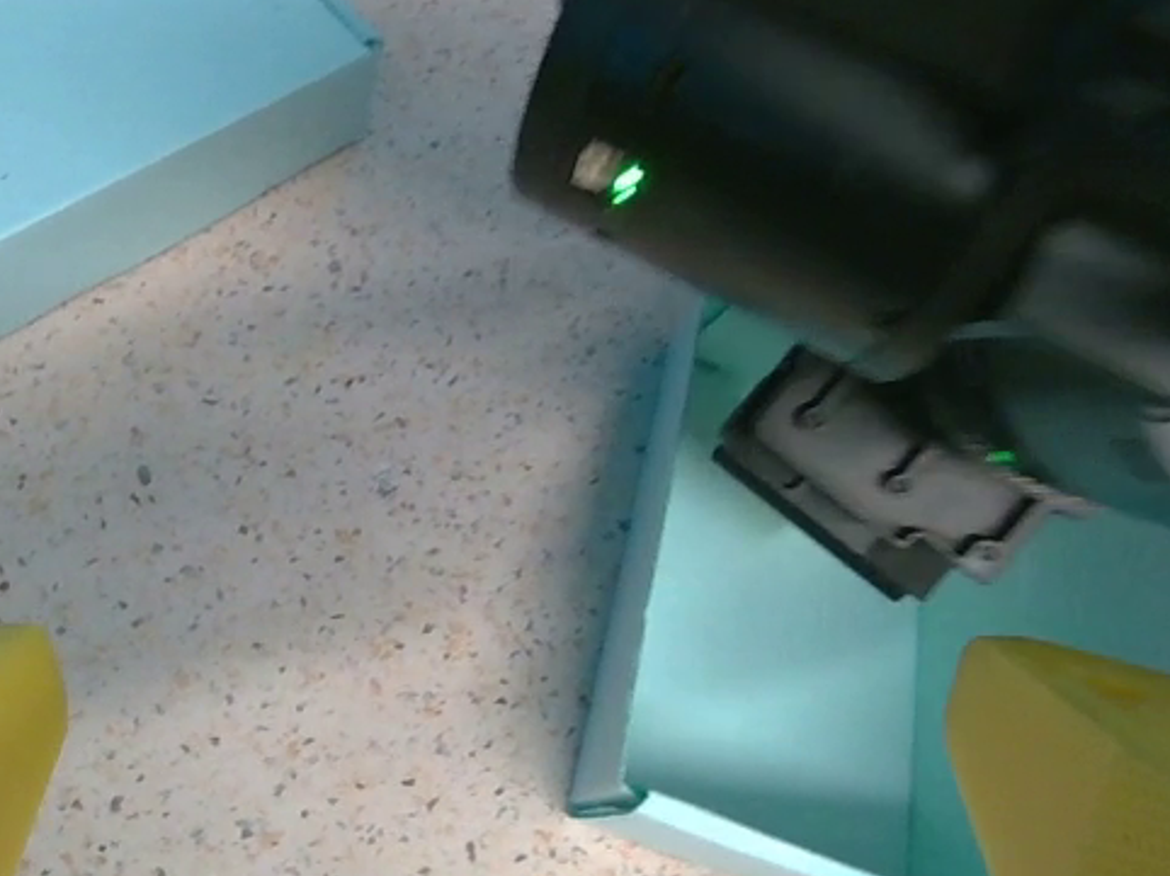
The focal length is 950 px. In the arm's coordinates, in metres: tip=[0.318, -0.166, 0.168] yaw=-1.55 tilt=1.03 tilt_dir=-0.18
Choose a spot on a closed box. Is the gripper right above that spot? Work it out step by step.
Closed box: pixel (32, 81)
Going straight down, the gripper lands at: (297, 795)
Error right in the image ≈ -0.092 m
Error up in the image ≈ 0.160 m
Image right, in the arm's axes = (cos(yaw), sin(yaw)) = (cos(-1.55), sin(-1.55)) = (0.021, -1.000)
Image up, in the arm's axes = (-sin(yaw), cos(yaw)) = (1.000, 0.021)
Move = error right * image right + error up * image up = -0.092 * (0.021, -1.000) + 0.160 * (1.000, 0.021) = (0.158, 0.095) m
Goal = tip + move = (0.318, -0.166) + (0.158, 0.095) = (0.476, -0.071) m
Distance to move = sqrt(0.158^2 + 0.095^2) = 0.184 m
Lined up (within 0.02 m)? 0.184 >= 0.02, so no
